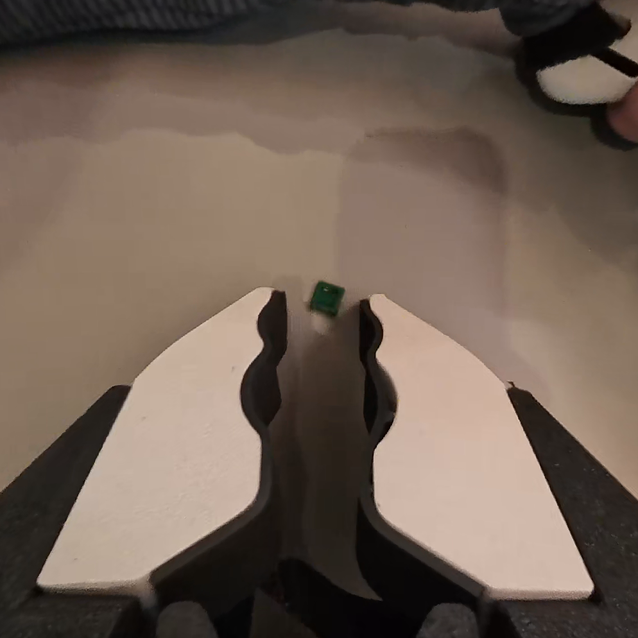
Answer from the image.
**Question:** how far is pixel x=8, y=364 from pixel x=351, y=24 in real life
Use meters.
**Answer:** 0.143 m

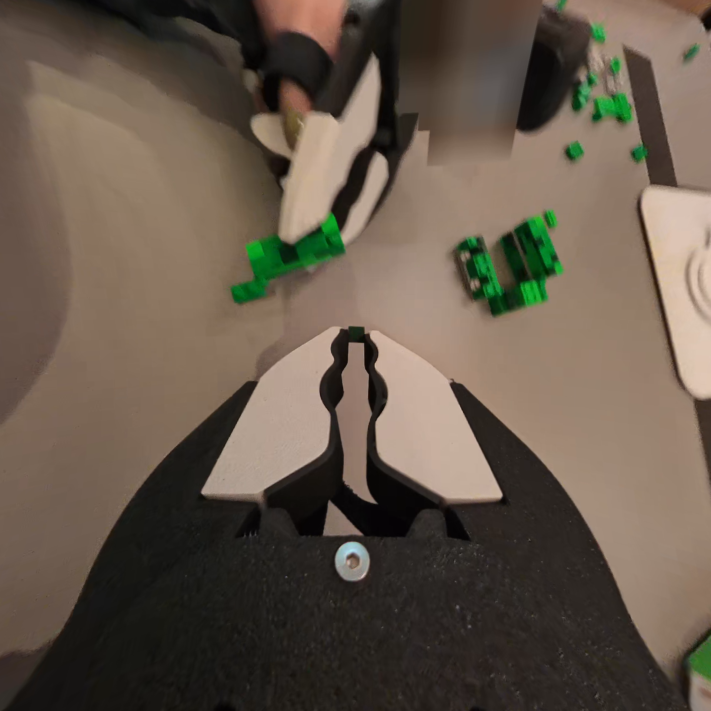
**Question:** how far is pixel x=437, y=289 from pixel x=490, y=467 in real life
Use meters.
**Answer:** 0.188 m

